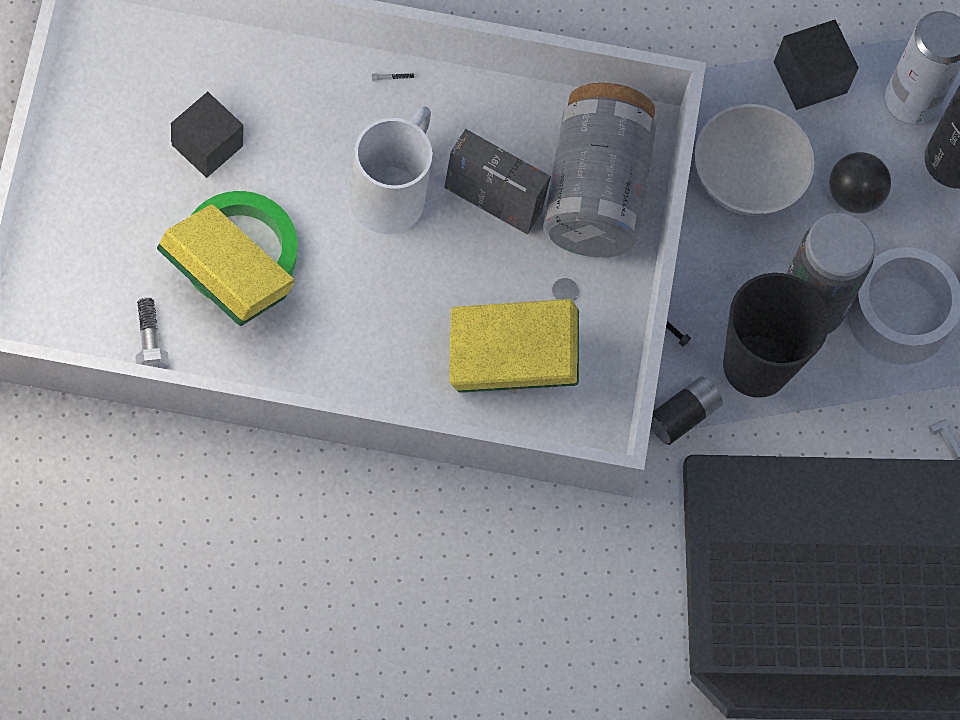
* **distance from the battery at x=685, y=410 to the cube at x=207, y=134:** 0.49 metres
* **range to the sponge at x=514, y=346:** 2.58 metres
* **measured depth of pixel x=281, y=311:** 2.62 metres
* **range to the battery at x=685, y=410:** 2.59 metres
